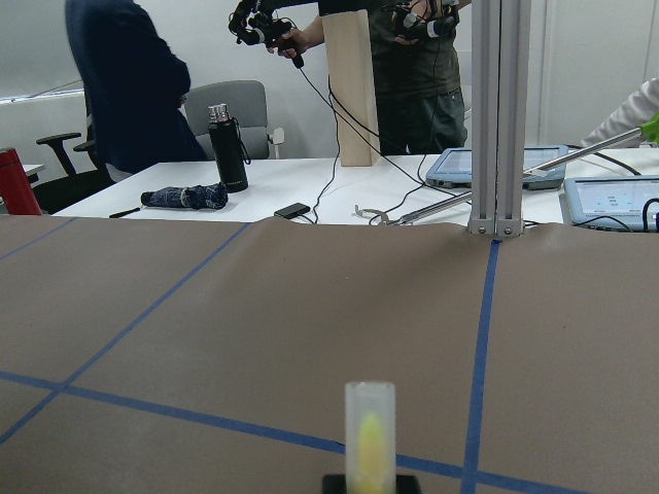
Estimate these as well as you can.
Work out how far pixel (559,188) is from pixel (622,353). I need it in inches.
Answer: 26.2 in.
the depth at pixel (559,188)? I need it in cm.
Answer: 100.6 cm.
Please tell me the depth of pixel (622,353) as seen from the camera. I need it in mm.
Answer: 420 mm.
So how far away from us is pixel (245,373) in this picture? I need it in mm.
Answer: 466 mm.
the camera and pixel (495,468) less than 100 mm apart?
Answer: No.
